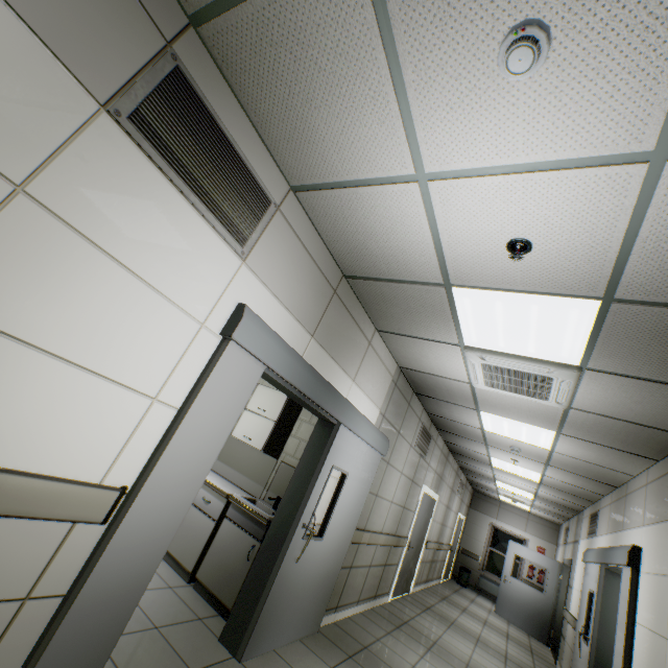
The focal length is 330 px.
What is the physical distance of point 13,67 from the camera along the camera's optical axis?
4.00ft

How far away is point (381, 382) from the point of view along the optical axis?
4.38 meters

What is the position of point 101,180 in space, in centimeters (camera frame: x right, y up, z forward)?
(-104, 69, 150)

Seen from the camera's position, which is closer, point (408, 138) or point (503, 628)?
point (408, 138)

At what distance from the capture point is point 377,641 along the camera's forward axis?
173 inches

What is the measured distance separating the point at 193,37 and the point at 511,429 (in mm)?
5624

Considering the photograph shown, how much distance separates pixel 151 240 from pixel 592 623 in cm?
747

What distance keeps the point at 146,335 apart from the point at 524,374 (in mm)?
3254

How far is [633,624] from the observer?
362cm

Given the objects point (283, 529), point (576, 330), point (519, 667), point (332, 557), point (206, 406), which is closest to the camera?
point (206, 406)

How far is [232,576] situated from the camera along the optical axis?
3.42m

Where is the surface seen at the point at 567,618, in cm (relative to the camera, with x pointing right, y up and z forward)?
(492, -600, 705)

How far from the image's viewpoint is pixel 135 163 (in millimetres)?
1596

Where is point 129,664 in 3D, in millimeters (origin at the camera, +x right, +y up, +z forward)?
(-1388, -2247, 2271)

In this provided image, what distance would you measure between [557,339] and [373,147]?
2.08 metres

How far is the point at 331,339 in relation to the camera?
3.24 metres

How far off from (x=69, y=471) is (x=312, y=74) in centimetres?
225

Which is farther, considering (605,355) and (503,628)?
(503,628)

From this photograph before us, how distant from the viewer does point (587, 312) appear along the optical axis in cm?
228

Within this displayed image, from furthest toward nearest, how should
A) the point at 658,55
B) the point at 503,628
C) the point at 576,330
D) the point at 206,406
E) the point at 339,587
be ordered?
the point at 503,628 > the point at 339,587 > the point at 576,330 > the point at 206,406 > the point at 658,55

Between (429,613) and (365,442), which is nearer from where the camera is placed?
(365,442)

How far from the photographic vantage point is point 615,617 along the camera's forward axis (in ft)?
16.0

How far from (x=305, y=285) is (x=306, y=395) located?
3.02ft
